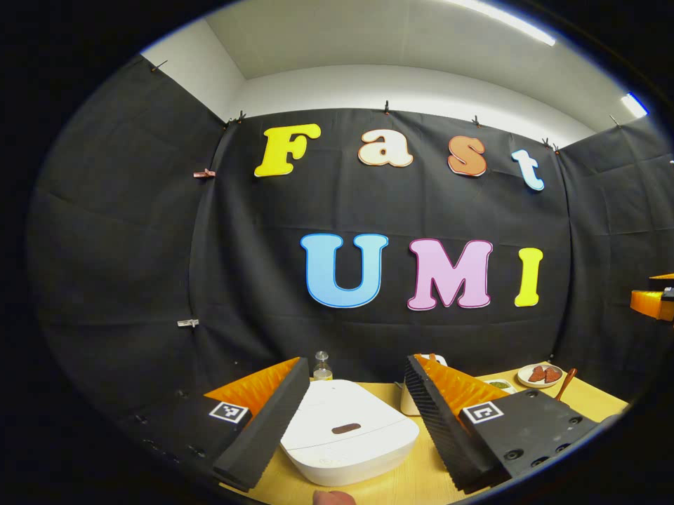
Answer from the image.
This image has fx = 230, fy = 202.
Prompt: How far back from the lens is the small bottle at (322, 366)?
Response: 0.630 m

Prompt: I want the one farther from the camera, the spot at (184, 354) or the spot at (301, 102).
Response: the spot at (301, 102)

Prompt: depth from camera for the spot at (434, 343)
Response: 0.739 m

